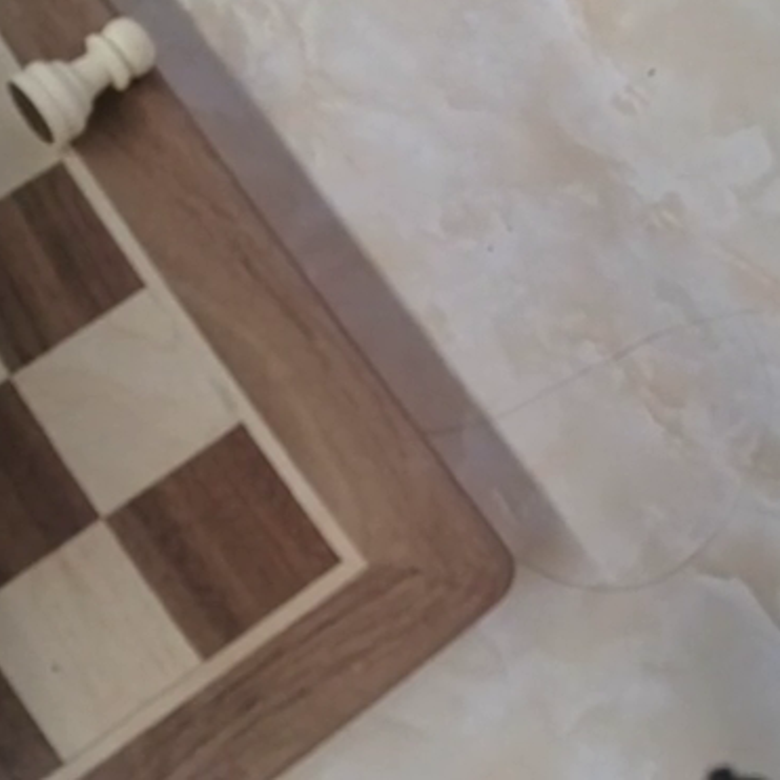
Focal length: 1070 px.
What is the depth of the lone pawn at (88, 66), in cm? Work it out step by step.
Actual size ~ 2.7 cm
Endpoints: (30, 121), (135, 23)
Size in the image = sqrt((135 - 30)**2 + (121 - 23)**2) = 144 px
Distance from the camera = focal length * actual size / size in the image = 1070 * 2.7 / 144 = 20.1 cm
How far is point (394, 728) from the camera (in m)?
0.201
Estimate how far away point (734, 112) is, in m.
0.255
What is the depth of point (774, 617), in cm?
22.1
